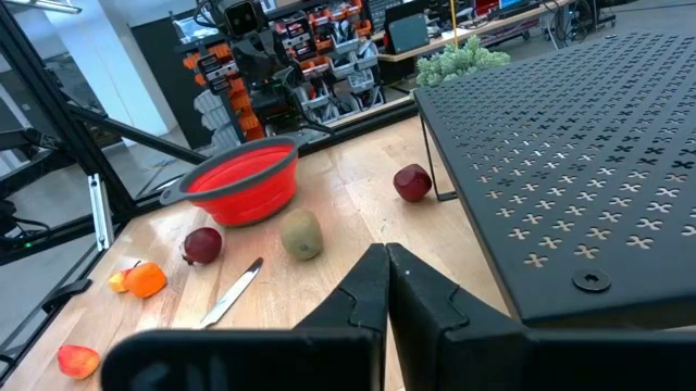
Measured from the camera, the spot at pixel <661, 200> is 12.7 cm away.
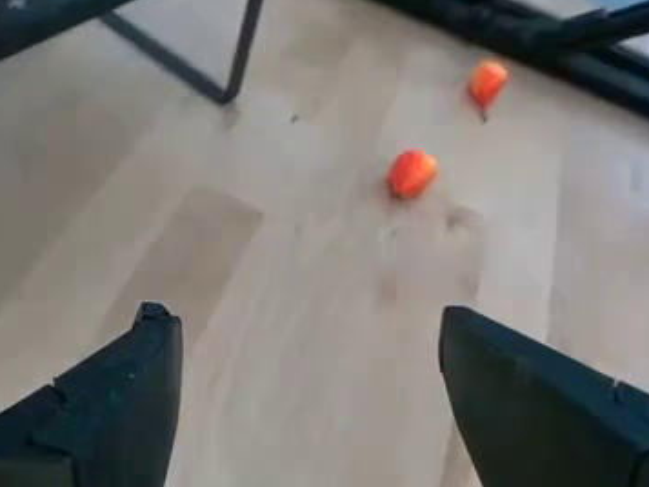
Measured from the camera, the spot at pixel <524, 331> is 37.5 cm away.
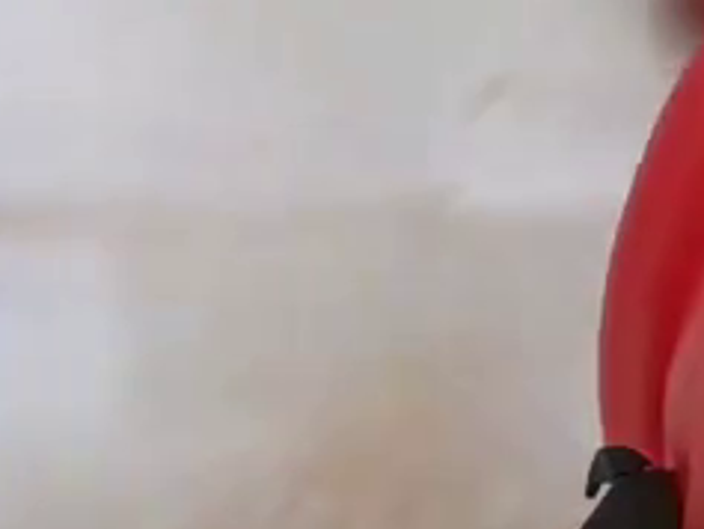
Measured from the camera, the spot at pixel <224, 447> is 26.2 cm away.
